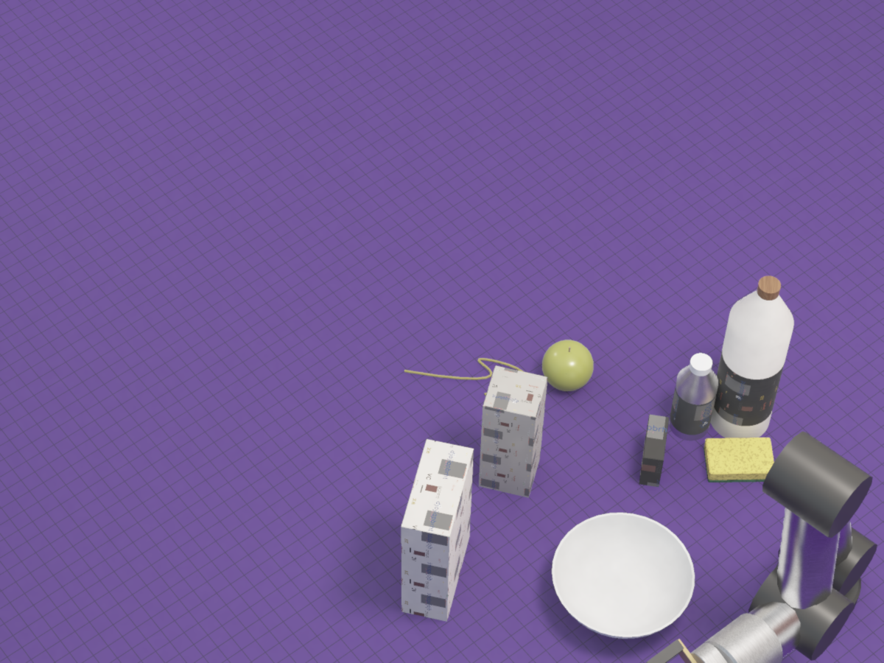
Input: Measure the straight-line distance from the sponge @ column 737, row 459 to the bowl @ column 623, row 575. [metres]
Output: 0.25 metres
Input: Measure the straight-line distance from the box @ column 436, row 530 to the bottle @ column 694, row 399. [metres]
Output: 0.48 metres
Input: Measure the straight-line distance from the spot at column 644, row 548 to the spot at column 186, row 272. [metres]
Output: 0.84 metres
Input: Measure the straight-line distance from the spot at column 828, row 526 to the spot at column 230, row 206. [metres]
Output: 1.20 metres
